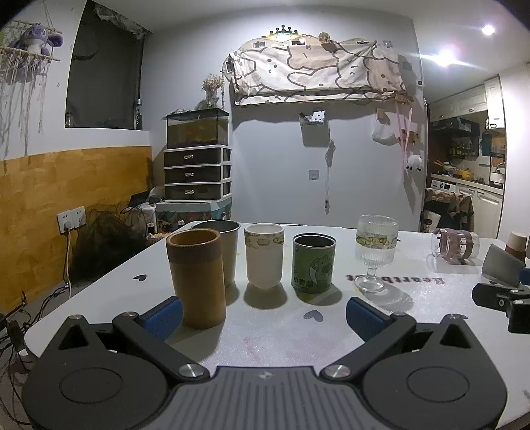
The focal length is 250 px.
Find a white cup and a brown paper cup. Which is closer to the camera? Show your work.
White cup: pixel (264, 239), depth ≈ 37.1 cm
Brown paper cup: pixel (194, 251), depth ≈ 27.3 cm
Comparison: 27.3 < 37.1
Answer: brown paper cup
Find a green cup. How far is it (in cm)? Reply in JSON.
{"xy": [313, 250], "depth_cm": 37.2}
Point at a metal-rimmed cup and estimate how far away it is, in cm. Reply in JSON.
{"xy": [229, 242], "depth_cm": 38.5}
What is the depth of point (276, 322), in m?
0.325
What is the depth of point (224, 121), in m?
1.184
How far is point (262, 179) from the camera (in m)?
1.339
